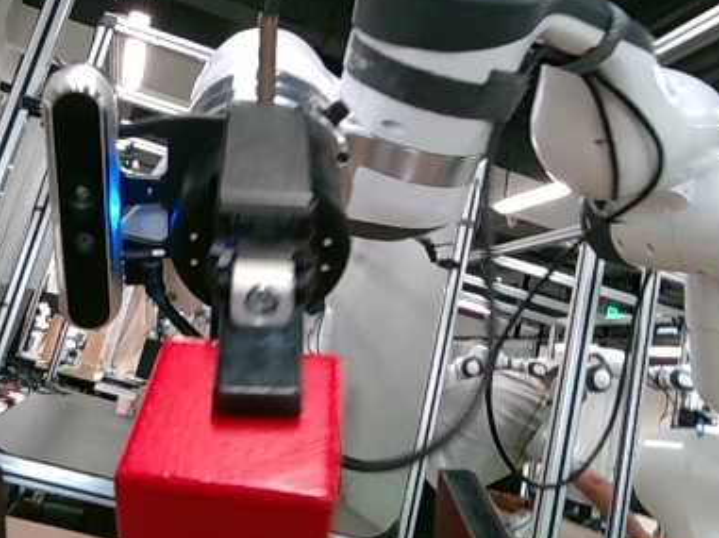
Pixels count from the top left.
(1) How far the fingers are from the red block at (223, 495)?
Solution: 1.6 cm.
